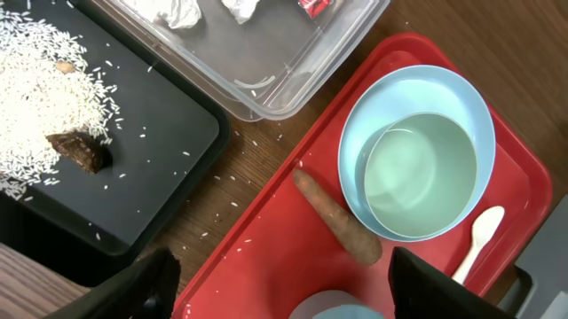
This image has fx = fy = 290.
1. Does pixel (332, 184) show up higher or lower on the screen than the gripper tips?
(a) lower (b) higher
b
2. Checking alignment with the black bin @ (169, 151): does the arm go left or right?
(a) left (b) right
a
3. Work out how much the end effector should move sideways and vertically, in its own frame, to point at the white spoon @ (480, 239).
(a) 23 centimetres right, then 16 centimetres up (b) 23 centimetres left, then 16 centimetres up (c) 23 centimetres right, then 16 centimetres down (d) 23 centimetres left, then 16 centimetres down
c
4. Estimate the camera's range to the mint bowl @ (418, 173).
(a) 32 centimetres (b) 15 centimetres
a
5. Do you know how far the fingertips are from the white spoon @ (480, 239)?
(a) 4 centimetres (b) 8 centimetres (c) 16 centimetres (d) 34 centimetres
d
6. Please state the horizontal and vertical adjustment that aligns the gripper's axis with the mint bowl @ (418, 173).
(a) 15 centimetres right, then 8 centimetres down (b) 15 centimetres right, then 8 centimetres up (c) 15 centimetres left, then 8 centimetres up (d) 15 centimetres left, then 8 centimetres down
a
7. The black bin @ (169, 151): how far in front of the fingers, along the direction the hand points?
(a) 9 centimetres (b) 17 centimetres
b
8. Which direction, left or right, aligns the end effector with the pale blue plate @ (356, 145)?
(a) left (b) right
b
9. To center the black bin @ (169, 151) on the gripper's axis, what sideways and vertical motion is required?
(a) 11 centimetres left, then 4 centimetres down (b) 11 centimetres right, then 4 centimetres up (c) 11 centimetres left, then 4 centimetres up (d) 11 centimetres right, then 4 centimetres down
a
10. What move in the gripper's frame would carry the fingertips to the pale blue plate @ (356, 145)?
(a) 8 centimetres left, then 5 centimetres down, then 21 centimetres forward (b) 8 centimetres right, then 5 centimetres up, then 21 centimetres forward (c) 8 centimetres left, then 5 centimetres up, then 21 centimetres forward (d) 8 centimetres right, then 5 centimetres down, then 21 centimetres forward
d
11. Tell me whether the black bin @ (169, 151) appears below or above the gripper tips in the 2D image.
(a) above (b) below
a
